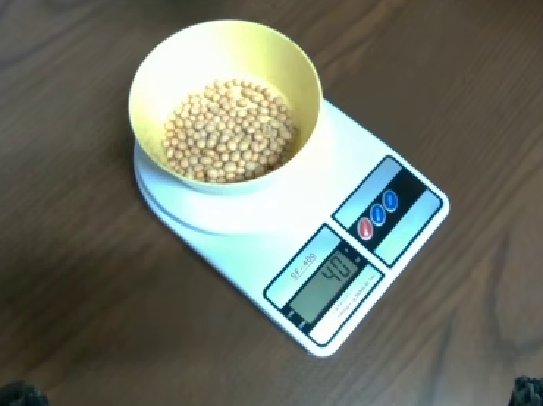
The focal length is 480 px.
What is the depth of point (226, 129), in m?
0.321
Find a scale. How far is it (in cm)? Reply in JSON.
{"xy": [311, 242], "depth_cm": 32.7}
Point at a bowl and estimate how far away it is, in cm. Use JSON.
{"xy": [223, 49], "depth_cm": 32.0}
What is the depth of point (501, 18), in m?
0.423
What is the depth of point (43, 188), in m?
0.360
